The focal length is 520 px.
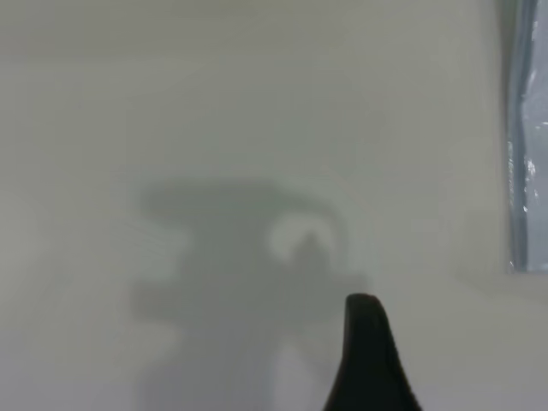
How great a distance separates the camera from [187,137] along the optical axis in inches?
14.68

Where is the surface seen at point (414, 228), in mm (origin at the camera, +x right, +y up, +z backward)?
(98, -12, -381)

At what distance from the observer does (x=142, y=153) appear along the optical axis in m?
0.37

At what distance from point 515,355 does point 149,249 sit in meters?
0.27

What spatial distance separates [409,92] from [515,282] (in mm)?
158

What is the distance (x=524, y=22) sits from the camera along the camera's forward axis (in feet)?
1.23

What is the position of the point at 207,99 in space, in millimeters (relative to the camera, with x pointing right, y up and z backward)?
(-52, 80, -375)

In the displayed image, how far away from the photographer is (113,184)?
36.7cm

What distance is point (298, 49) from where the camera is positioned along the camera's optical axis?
38.2 centimetres

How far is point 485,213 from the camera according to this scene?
38.5cm

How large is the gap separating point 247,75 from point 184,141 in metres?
0.07

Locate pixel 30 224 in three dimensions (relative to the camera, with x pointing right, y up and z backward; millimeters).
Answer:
(-170, -9, -362)

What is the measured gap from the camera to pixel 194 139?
0.37m

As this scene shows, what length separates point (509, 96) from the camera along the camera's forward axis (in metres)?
0.39

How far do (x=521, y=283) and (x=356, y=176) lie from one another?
0.470ft

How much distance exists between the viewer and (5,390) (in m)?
0.36

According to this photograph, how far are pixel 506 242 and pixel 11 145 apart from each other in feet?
1.17

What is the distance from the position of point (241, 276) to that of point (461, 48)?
0.762 feet
